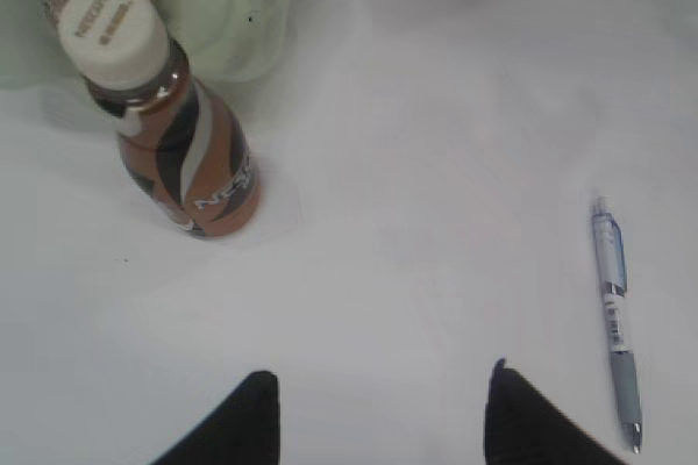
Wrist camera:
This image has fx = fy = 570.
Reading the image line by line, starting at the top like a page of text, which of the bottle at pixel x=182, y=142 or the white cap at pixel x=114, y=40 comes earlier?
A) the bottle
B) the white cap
B)
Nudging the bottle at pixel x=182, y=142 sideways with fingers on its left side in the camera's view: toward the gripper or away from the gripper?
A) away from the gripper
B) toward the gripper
B)
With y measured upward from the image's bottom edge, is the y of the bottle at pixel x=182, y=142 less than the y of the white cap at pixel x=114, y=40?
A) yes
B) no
A)
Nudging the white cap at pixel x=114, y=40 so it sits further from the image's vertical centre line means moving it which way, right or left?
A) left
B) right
A)
